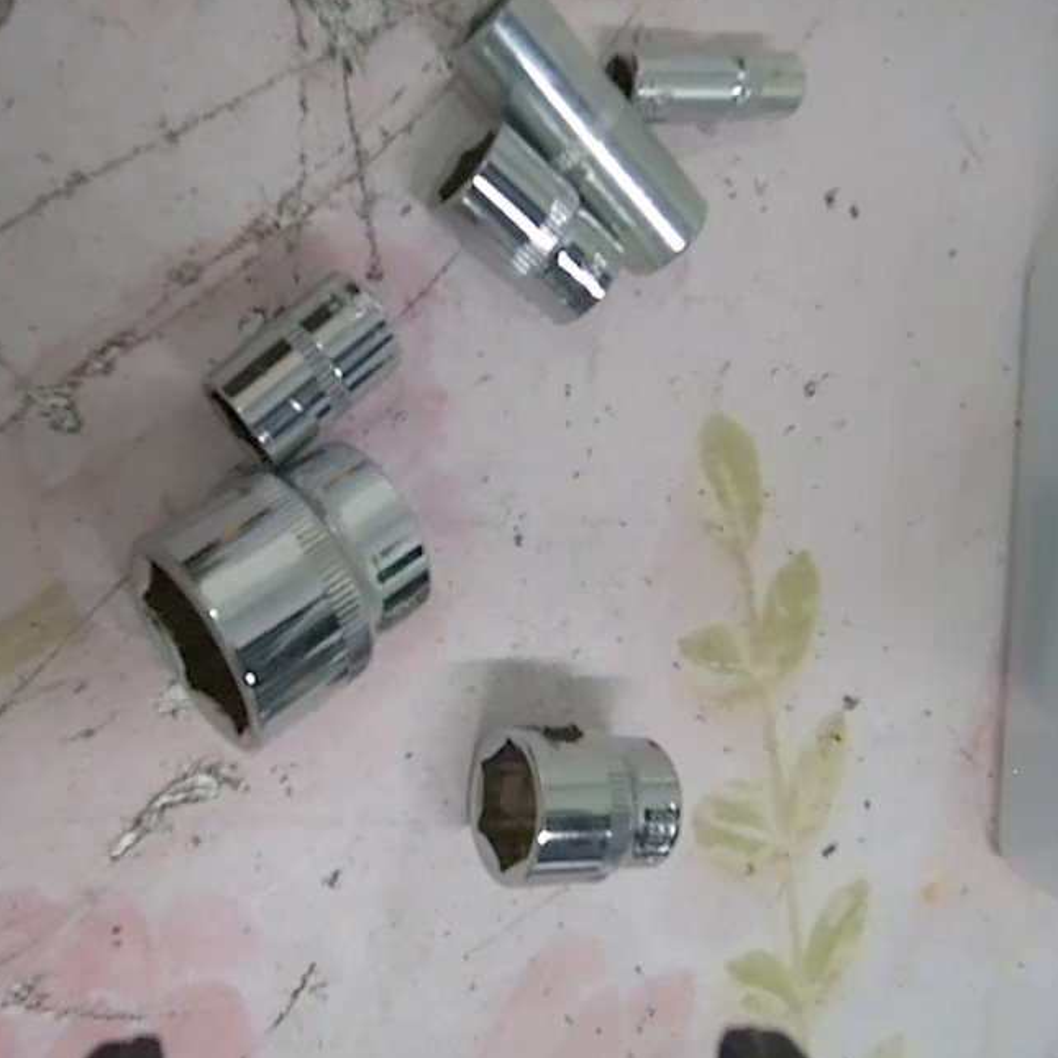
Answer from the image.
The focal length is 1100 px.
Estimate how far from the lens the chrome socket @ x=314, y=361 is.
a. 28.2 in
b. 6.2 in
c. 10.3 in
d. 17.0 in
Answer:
b. 6.2 in
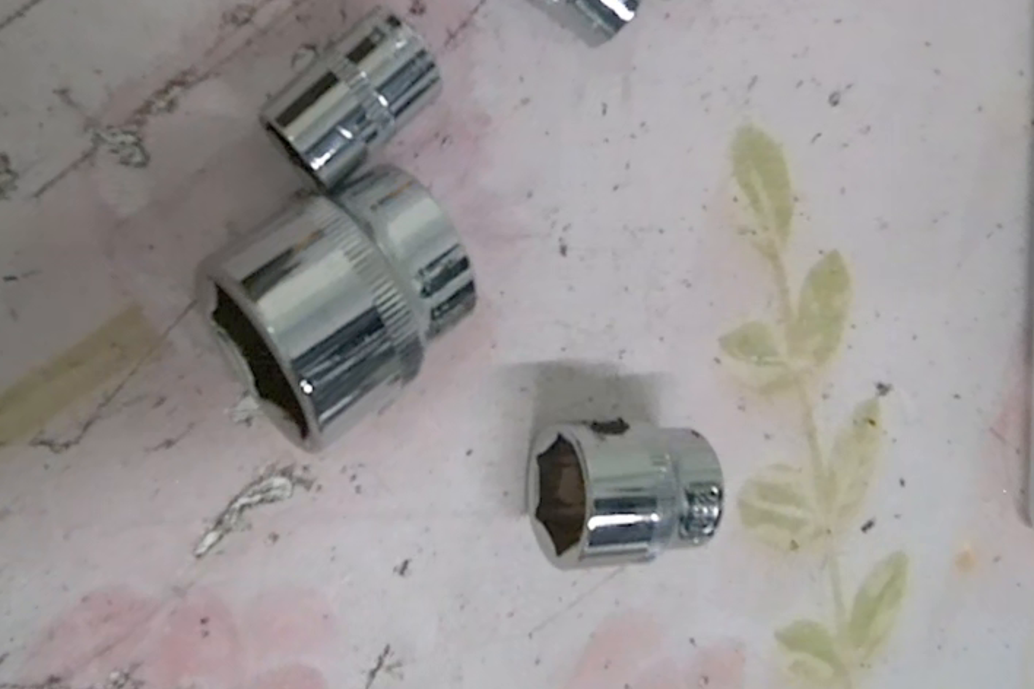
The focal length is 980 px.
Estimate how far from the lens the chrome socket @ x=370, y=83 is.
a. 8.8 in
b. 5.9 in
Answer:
b. 5.9 in
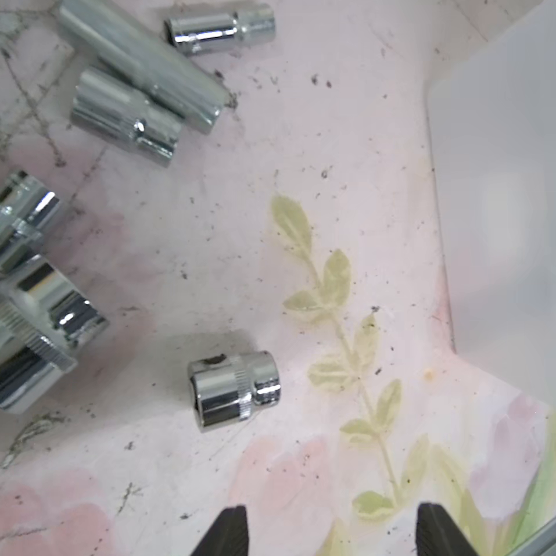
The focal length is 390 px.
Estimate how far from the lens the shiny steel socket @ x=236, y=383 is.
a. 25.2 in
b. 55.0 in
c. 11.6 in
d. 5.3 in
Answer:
d. 5.3 in
